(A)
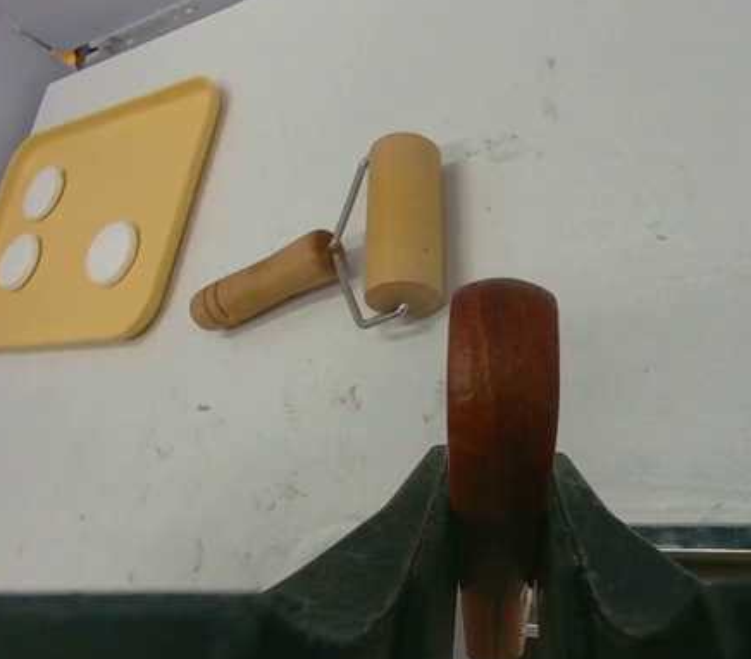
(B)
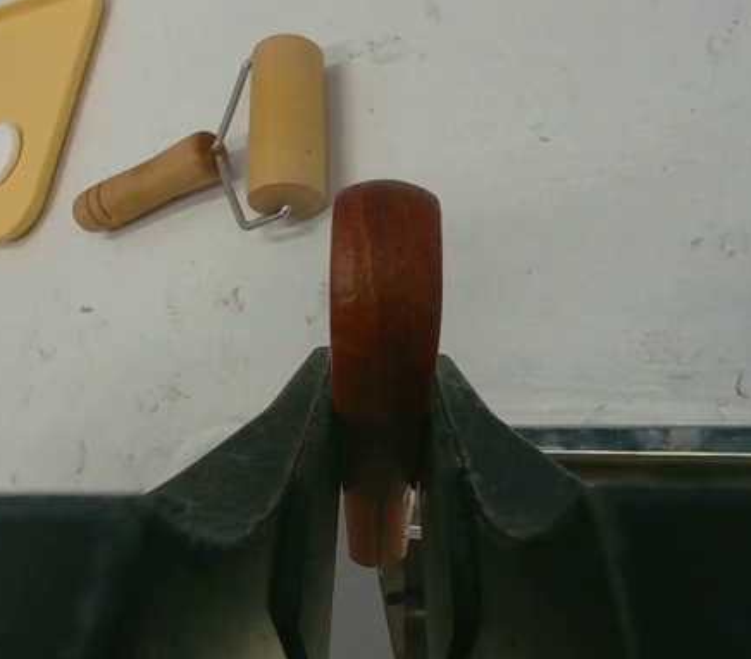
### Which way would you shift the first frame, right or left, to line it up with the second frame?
left

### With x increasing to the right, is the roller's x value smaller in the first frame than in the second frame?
no

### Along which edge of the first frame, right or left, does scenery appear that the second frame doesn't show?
left

